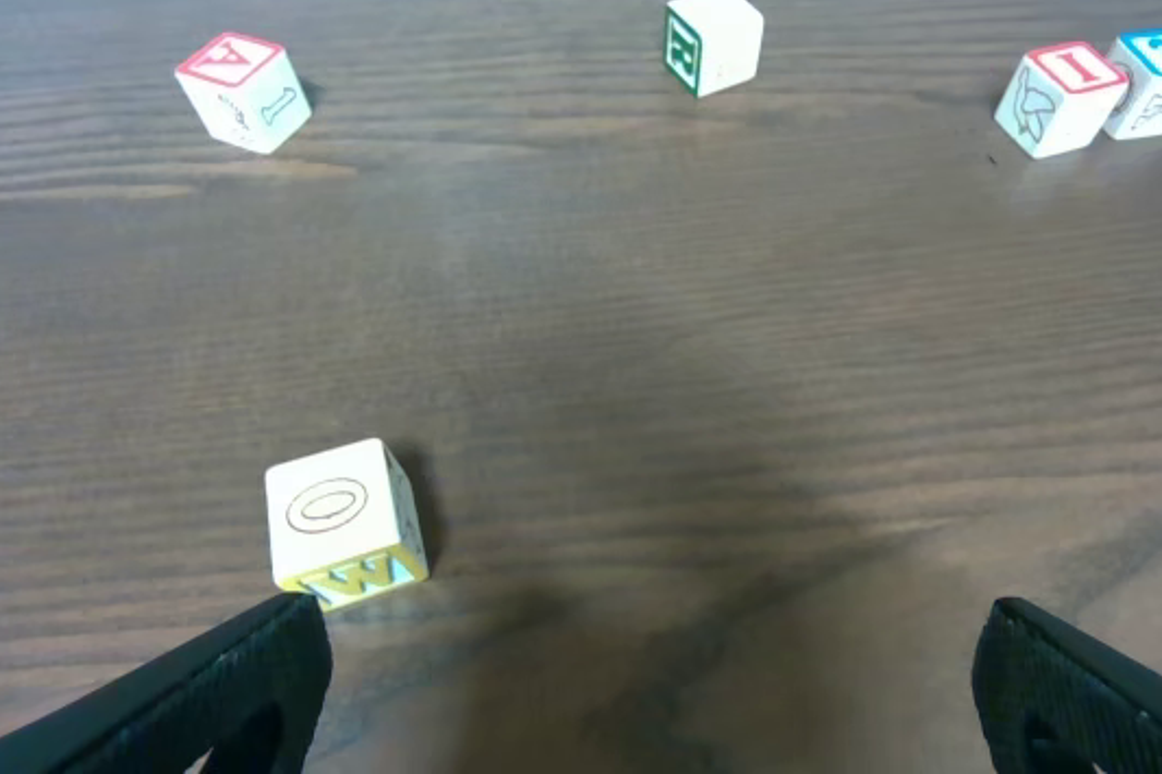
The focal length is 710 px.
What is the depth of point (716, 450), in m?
0.22
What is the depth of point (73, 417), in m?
0.22
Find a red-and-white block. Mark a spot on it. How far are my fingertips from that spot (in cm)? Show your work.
Where the fingertips would meet: at (639, 633), depth ≈ 9.5 cm
Red-and-white block: at (236, 77), depth ≈ 26.2 cm
Forward = object depth - fingertip depth = 26.2 - 9.5 = 16.7 cm
Right of the fingertips ≈ -15.2 cm
Down from the fingertips ≈ -14.8 cm
Straight-line distance = √(forward² + right² + down²) = √(16.7² + (-15.2)² + (-14.8)²) = 27.0 cm
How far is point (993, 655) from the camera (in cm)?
9.1
